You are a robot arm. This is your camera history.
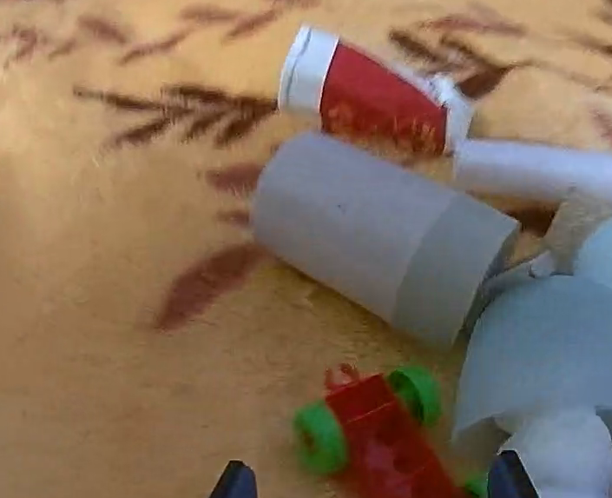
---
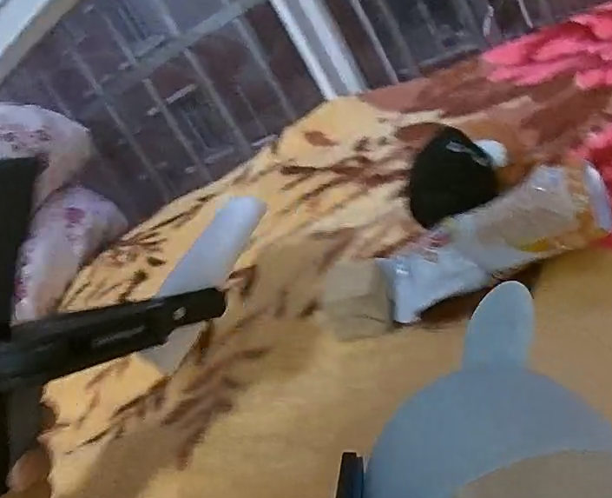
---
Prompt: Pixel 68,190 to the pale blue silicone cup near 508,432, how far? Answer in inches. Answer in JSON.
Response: {"answer_in": 34.5}

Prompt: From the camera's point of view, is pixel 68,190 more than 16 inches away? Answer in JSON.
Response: {"answer": true}

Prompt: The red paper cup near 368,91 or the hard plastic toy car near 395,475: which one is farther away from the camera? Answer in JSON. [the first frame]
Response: {"answer": "red paper cup"}

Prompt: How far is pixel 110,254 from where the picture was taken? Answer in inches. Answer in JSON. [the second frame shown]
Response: {"answer_in": 30.4}

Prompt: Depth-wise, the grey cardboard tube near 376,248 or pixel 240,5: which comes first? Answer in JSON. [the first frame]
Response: {"answer": "grey cardboard tube near 376,248"}

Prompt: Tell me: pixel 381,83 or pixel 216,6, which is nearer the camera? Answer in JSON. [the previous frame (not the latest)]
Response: {"answer": "pixel 381,83"}

